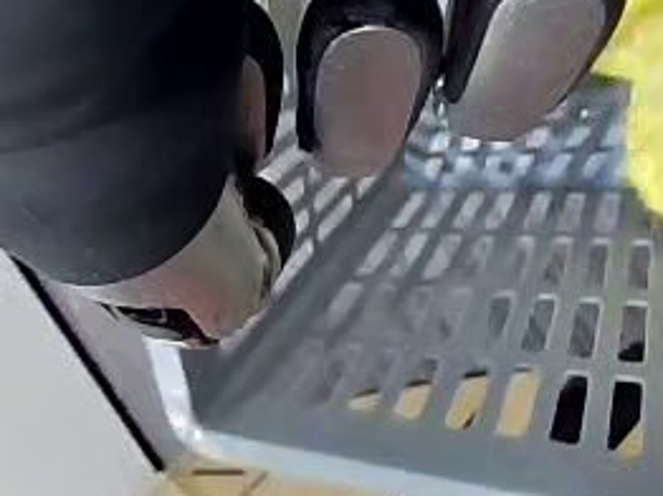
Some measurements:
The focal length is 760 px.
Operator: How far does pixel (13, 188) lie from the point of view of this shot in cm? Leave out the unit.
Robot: 6.9
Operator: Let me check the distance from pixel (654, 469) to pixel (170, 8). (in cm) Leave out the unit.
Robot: 22.9
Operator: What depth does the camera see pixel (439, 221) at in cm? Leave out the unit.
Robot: 36.3
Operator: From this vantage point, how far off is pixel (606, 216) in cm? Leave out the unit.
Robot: 33.0
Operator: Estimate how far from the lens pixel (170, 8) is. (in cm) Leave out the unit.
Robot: 6.0
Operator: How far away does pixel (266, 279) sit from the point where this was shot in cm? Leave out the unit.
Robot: 11.6
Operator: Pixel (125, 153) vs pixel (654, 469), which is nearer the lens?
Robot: pixel (125, 153)
